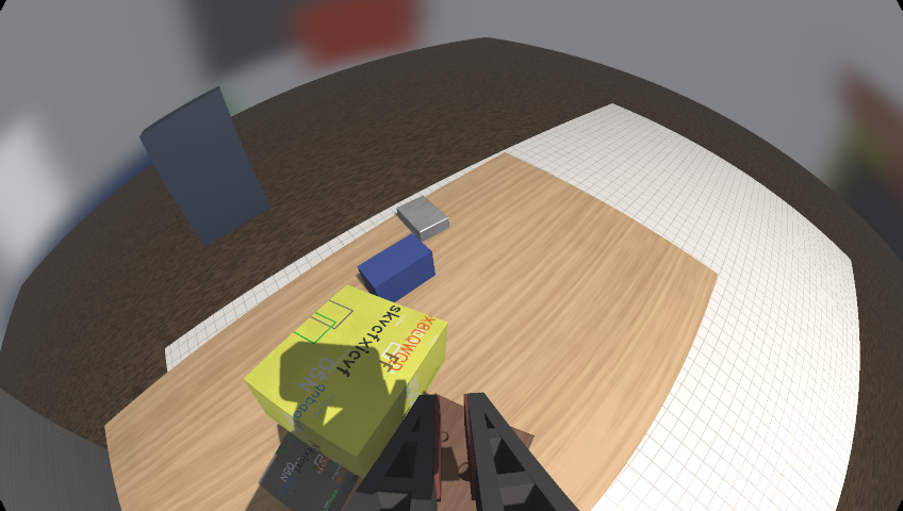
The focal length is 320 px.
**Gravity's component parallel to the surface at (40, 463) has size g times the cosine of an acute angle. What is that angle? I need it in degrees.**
0 deg

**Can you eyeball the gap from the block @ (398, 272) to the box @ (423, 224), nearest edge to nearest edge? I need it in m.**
0.021 metres

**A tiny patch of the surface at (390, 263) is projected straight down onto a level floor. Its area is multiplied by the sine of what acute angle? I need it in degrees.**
90 deg

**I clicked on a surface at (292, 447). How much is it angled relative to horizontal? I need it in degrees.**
0 deg

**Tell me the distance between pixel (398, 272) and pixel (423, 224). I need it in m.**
0.084 metres

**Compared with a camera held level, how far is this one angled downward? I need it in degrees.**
48 deg

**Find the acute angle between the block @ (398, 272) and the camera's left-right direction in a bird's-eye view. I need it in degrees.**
40 deg

